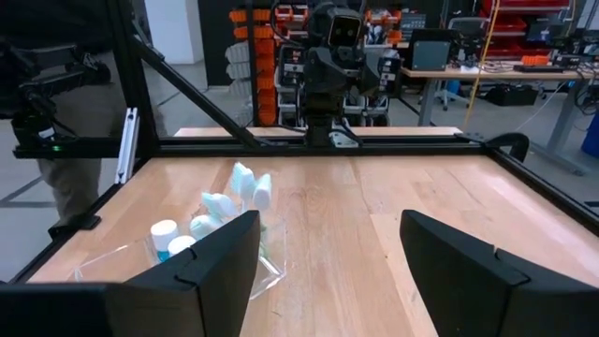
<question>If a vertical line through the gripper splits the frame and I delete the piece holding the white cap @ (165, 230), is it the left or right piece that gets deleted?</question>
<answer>left</answer>
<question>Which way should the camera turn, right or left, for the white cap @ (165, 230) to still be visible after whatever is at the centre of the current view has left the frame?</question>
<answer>left</answer>
